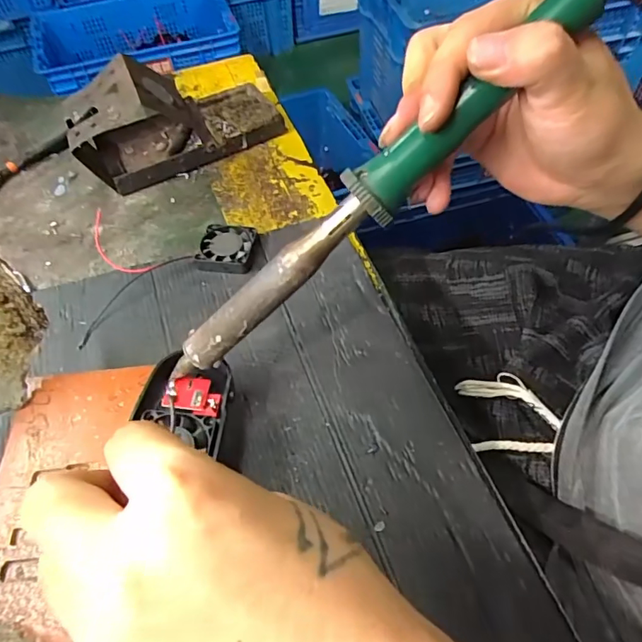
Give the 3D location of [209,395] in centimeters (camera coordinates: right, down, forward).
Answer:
(-6.3, 4.1, 27.7)

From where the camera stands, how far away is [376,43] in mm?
1075

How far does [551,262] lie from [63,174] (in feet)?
1.44

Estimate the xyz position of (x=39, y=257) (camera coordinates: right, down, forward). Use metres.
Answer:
(-0.222, -0.050, 0.390)

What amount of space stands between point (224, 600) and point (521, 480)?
0.934ft

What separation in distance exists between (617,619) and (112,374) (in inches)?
13.20

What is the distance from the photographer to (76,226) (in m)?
0.41

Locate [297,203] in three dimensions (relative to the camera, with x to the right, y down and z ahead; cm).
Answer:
(-1.9, -9.7, 41.0)

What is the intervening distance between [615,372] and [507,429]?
3.46 inches

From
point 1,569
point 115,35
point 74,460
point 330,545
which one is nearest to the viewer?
point 330,545

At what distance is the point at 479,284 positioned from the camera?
1.357 feet

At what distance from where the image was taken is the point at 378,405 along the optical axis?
0.983 feet

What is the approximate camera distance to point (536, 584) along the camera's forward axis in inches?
9.41

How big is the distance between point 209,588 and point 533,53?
0.705 feet

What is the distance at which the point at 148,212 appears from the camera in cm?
41.2

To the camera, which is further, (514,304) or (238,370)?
(514,304)

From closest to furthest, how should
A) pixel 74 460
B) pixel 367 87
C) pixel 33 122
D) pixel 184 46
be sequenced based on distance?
pixel 74 460, pixel 33 122, pixel 367 87, pixel 184 46

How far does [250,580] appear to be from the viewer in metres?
0.13

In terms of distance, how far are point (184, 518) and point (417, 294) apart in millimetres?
316

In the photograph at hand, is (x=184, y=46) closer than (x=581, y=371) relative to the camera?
No

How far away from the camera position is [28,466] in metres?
0.27

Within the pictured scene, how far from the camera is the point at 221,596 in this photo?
0.13m

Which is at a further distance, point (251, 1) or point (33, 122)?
point (251, 1)
